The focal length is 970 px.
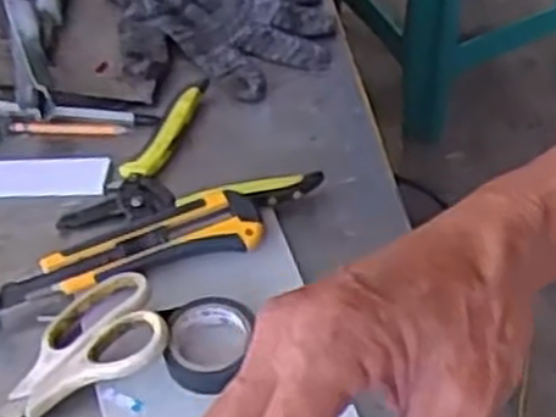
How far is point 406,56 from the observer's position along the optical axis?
64.52 inches

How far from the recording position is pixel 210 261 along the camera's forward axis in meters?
0.633

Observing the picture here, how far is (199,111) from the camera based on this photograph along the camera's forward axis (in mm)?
735

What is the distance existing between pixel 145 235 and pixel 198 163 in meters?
0.084

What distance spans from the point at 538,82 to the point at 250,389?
1.637 m

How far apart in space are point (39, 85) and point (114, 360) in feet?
0.768

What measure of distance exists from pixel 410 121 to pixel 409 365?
4.669 feet

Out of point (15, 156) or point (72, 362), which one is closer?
point (72, 362)

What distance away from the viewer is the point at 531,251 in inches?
12.16

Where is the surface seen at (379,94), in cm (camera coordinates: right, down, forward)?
(19.5, -21.7, 186.4)

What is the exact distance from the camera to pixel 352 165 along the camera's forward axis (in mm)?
686

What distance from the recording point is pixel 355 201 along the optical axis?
66.8cm

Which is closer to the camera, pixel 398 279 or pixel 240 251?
pixel 398 279

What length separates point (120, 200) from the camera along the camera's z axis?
675 millimetres

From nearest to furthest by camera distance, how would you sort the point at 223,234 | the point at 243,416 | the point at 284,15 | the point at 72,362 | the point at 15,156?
the point at 243,416 → the point at 72,362 → the point at 223,234 → the point at 15,156 → the point at 284,15

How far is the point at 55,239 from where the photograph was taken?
26.28 inches

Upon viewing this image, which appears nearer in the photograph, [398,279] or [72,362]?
[398,279]

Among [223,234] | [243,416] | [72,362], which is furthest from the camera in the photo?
[223,234]

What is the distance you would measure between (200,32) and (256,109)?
93 mm

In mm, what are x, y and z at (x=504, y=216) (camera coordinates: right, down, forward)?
(73, 2, 309)

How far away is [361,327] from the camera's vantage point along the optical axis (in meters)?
0.273

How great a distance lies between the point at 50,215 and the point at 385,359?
447mm

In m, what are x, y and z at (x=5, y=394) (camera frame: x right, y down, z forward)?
(-0.159, 0.110, 0.590)
